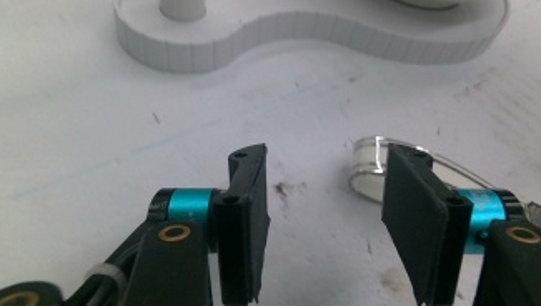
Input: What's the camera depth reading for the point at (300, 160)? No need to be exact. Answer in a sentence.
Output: The depth of the point at (300, 160) is 6 inches.
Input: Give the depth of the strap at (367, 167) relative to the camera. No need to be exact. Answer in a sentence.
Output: The strap at (367, 167) has a depth from the camera of 5 inches.
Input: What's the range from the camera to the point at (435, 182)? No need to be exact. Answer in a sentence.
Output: In camera coordinates, the point at (435, 182) has a depth of 3 inches.
